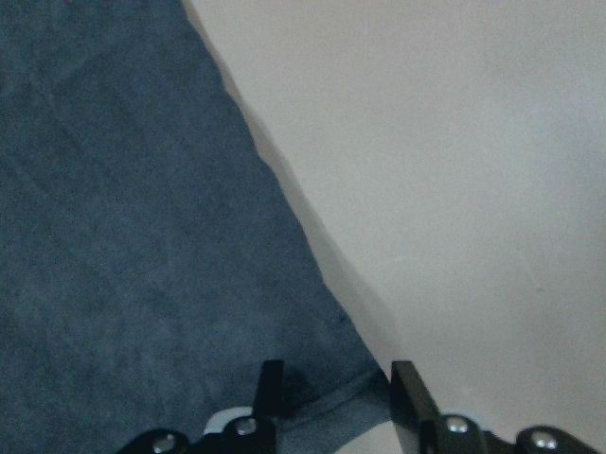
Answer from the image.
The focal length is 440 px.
The camera depth at the spot at (456, 332) is 17.0 centimeters.
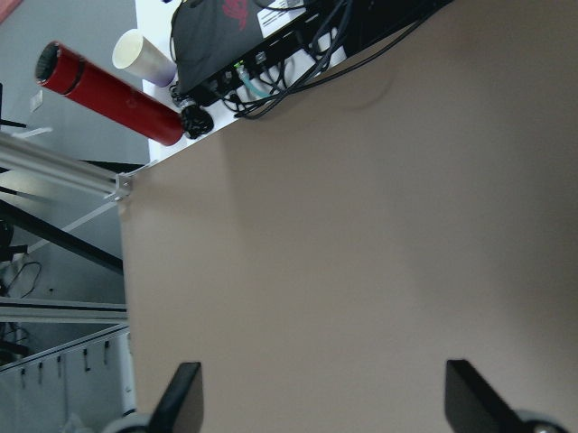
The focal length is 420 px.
The camera depth at the spot at (443, 304) is 39.7 centimeters.
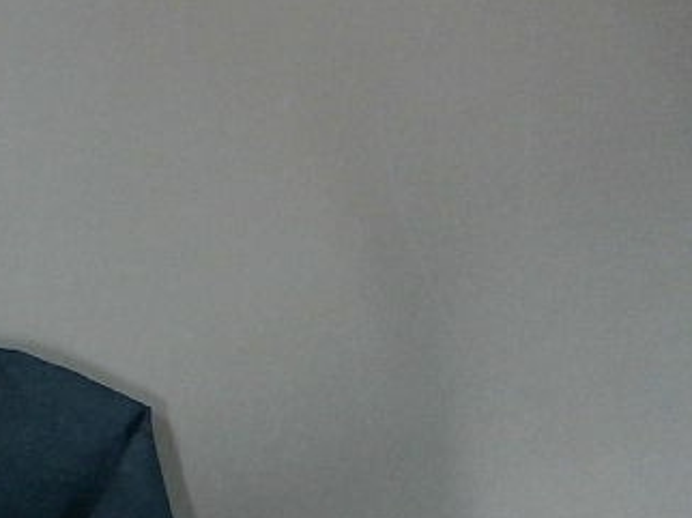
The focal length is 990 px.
The camera depth at the spot at (503, 334) is 27.3 centimeters.
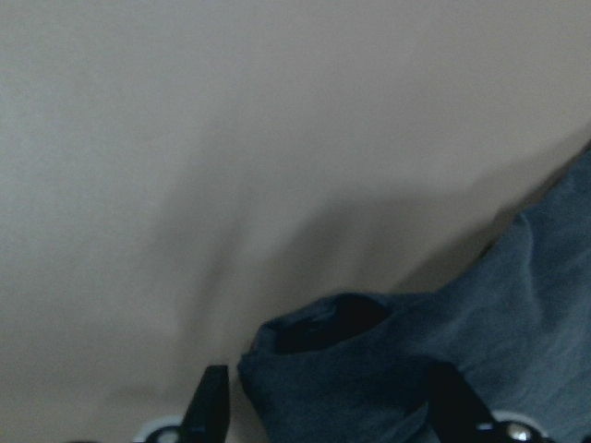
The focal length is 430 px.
The camera depth at the spot at (322, 237) is 17.8 centimeters.
